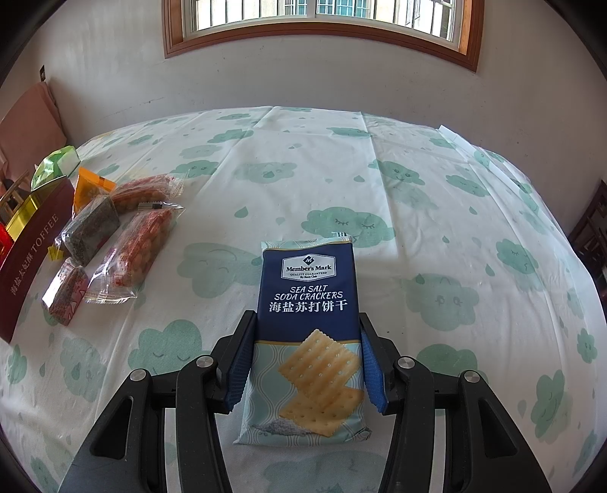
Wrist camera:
Query: What's farther from the viewpoint: point x=436, y=308 or point x=466, y=358? Reply in plain English.
Result: Seen from the camera, of point x=436, y=308 and point x=466, y=358 the further one is point x=436, y=308.
Query: Along the viewing direction, how far away is point x=156, y=82? No need to be exact. Reply in plain English.
Result: From where the picture was taken, point x=156, y=82 is about 33 inches away.
Query: I'm trying to figure out if point x=313, y=257 or point x=382, y=377 is closer to the camera. Which? Reply in plain English.
Result: Between point x=313, y=257 and point x=382, y=377, the one closer to the camera is point x=382, y=377.
Query: What's the range from the camera to point x=145, y=211? No need to be exact. Reply in plain English.
Result: By my estimate, point x=145, y=211 is 7 inches from the camera.
Query: What depth does the camera see point x=110, y=176 at? No need to be exact. Reply in plain English.
Result: Point x=110, y=176 sits 10 inches from the camera.
